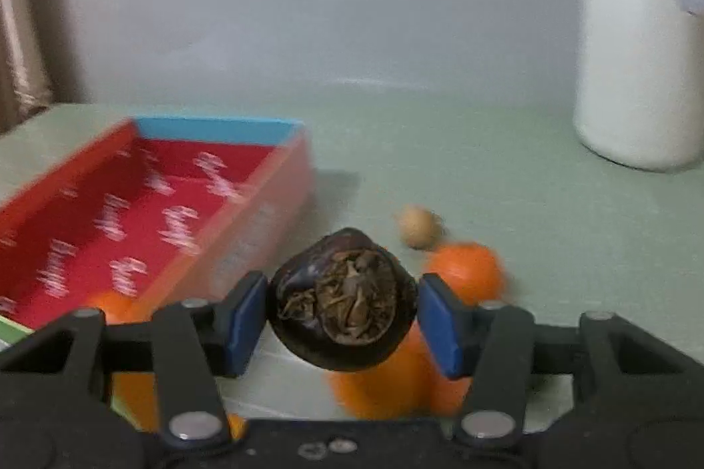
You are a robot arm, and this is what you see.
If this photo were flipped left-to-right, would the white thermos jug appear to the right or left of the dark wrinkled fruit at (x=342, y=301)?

left

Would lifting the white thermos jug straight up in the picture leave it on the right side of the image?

yes

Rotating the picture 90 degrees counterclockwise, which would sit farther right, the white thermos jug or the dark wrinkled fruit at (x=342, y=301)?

the dark wrinkled fruit

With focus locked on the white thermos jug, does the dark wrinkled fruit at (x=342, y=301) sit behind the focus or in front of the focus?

in front of the focus

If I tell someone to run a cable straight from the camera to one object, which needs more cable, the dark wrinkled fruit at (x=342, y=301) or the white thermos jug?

the white thermos jug

